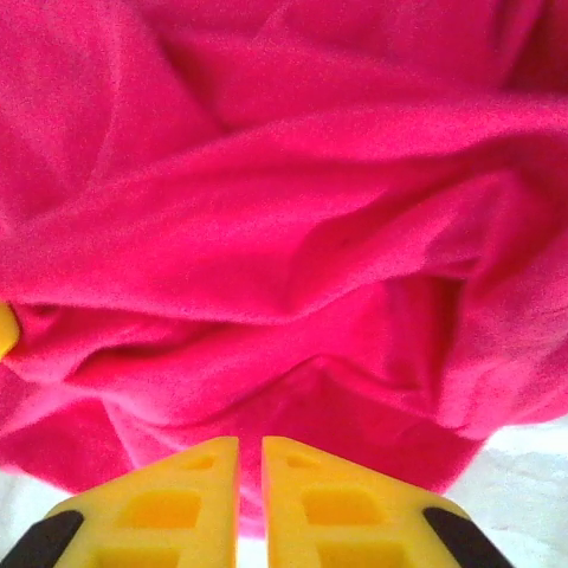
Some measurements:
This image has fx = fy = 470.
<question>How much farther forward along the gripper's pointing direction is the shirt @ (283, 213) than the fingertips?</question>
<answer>About 58 millimeters, forward only.</answer>
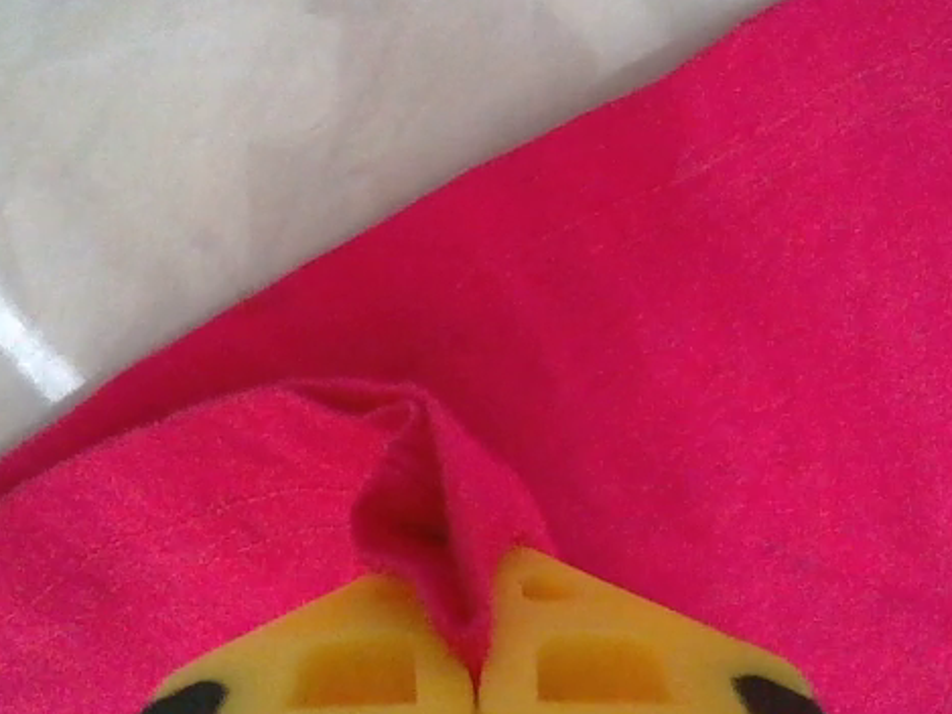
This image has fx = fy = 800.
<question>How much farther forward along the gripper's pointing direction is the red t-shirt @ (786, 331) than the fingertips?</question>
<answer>About 39 millimeters, forward only.</answer>
